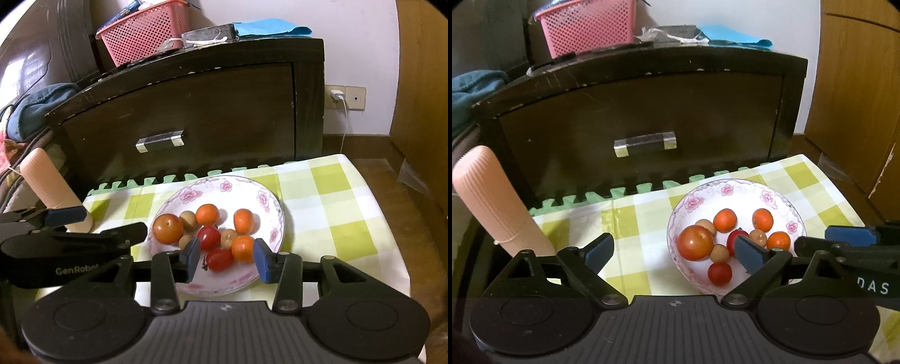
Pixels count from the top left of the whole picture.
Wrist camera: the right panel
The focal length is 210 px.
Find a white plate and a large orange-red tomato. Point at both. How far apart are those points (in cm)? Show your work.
White plate: at (732, 186), depth ≈ 31.1 cm
Large orange-red tomato: at (695, 243), depth ≈ 22.5 cm
Gap across the image ≈ 9.1 cm
Depth gap = 31.1 - 22.5 = 8.6 cm
Straight-line distance = √(gap across the image² + depth gap²) = √(9.1² + 8.6²) = 12.5 cm
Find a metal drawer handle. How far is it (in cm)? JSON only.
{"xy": [645, 144], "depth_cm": 29.4}
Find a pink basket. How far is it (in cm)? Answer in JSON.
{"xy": [589, 25], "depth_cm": 33.2}
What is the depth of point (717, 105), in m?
0.291
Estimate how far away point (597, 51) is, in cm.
26.5
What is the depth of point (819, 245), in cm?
13.3
